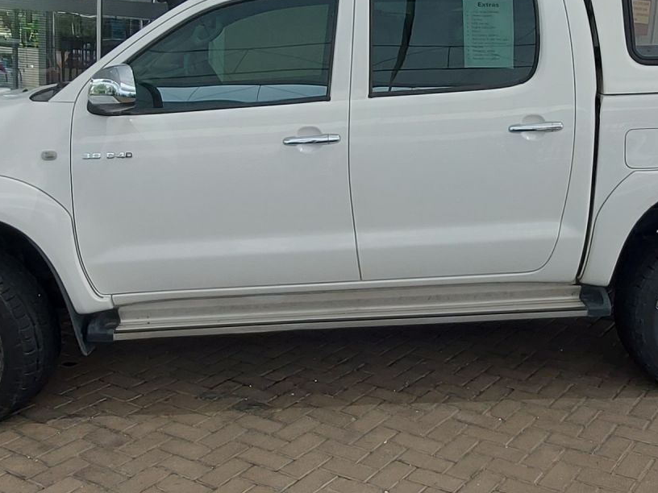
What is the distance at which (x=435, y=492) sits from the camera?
3.37 meters

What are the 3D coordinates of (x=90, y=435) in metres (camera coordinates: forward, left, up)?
(3.96, 1.03, -0.83)

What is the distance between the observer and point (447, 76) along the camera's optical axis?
12.7 feet

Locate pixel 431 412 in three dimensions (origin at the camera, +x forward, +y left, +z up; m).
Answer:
(4.06, -0.49, -0.78)

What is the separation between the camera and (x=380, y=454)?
145 inches

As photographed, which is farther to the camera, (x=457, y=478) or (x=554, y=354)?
(x=554, y=354)

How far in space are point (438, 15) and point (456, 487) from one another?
2.09 meters

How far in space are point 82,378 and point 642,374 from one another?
2.87m

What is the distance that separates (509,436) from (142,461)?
1.57m

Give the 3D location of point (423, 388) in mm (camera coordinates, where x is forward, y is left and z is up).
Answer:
(4314, -480, -711)

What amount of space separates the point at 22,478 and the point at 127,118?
60.3 inches

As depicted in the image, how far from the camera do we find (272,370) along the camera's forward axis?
459 centimetres

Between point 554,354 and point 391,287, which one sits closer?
point 391,287

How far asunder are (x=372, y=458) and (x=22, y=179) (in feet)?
6.25

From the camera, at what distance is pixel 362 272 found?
13.0 ft

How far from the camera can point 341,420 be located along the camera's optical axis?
4.00m

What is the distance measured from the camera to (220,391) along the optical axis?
172 inches

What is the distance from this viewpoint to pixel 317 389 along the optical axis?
434 centimetres

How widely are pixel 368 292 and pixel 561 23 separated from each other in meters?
1.53

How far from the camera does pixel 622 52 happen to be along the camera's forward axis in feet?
12.6
